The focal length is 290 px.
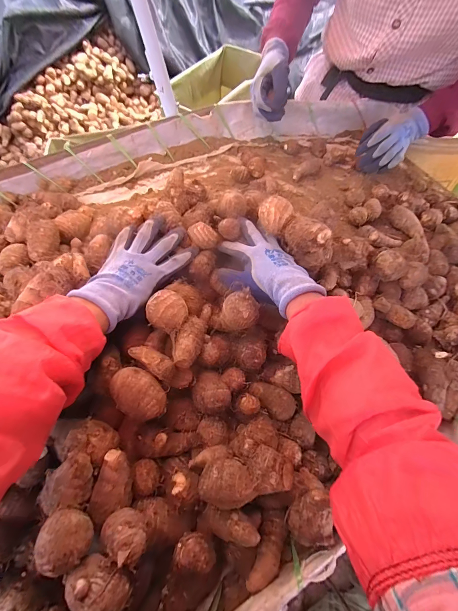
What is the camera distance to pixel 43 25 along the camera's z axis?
1.55 metres

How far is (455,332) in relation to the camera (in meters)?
0.47

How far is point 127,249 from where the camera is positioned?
422 millimetres

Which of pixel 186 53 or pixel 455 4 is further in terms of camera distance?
pixel 186 53

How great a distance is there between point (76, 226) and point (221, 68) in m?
1.04

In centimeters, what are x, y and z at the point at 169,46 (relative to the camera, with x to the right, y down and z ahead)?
(-34.0, -147.4, 166.7)

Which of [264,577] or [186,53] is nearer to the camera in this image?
[264,577]

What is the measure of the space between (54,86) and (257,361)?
2.06m

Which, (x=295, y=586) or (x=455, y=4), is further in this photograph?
(x=455, y=4)

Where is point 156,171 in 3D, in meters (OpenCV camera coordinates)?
(-0.172, -0.316, 0.691)

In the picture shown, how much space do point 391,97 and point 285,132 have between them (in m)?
0.25

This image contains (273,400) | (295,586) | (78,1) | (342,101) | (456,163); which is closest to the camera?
(295,586)

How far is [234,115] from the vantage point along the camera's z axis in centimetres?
71.2

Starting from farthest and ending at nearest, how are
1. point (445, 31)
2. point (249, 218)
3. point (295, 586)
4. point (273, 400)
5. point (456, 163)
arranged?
point (456, 163) → point (445, 31) → point (249, 218) → point (273, 400) → point (295, 586)

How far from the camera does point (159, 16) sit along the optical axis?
164.5 cm

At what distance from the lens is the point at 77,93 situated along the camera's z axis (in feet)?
5.62

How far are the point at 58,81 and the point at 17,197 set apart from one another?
155.7 cm

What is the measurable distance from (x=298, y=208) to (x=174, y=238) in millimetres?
339

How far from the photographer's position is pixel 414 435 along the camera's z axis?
23.3 centimetres

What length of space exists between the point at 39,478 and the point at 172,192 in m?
0.43

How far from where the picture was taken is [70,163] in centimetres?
63.4

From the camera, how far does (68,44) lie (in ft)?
5.36

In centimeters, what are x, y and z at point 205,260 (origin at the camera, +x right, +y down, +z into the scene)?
(-3.7, -7.0, 45.5)
